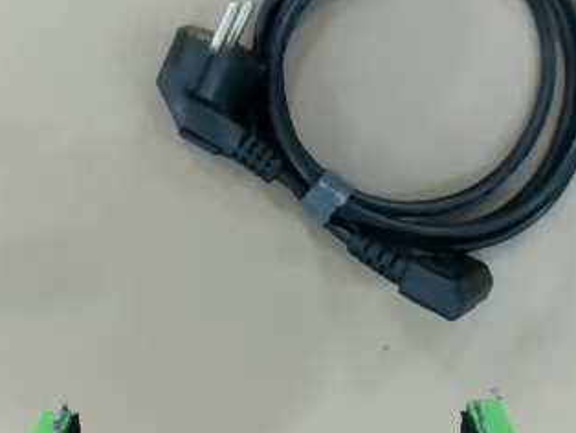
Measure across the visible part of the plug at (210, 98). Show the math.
True span ≈ 3.3 cm
Edge pixels: (168, 106), (253, 91)
Apparent span = √((253 - 168)² + (106 - 91)²) = 86 px
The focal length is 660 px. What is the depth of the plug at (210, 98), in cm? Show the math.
Depth = focal length · true span / apparent span = 660 · 3.3 / 86 = 25.3 cm
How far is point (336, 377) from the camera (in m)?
0.278
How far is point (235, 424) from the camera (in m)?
0.279
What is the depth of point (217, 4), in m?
0.255
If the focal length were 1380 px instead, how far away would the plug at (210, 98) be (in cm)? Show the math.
Depth = focal length · true span / apparent span = 1380 · 3.3 / 86 = 53.0 cm
